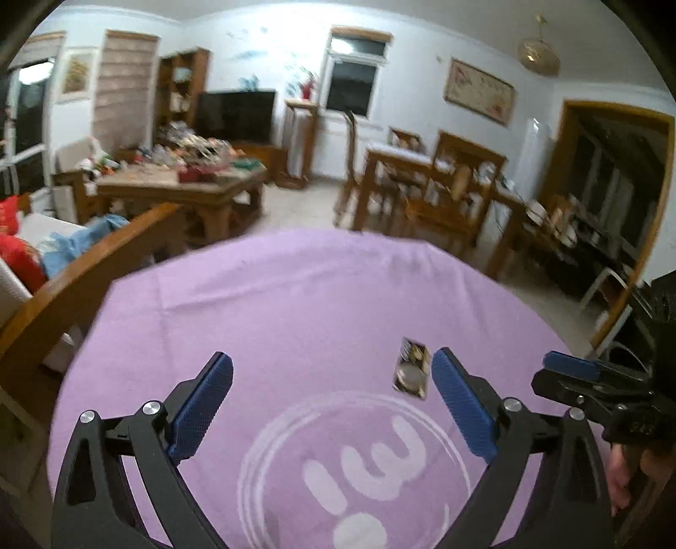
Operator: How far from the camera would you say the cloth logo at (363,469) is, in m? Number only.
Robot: 0.142
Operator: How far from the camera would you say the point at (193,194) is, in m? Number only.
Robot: 1.450
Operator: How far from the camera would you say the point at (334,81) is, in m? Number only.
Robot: 2.850
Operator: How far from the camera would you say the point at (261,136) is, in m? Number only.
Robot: 2.989
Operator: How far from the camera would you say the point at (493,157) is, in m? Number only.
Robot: 1.157
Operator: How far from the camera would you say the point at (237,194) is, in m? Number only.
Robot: 1.712
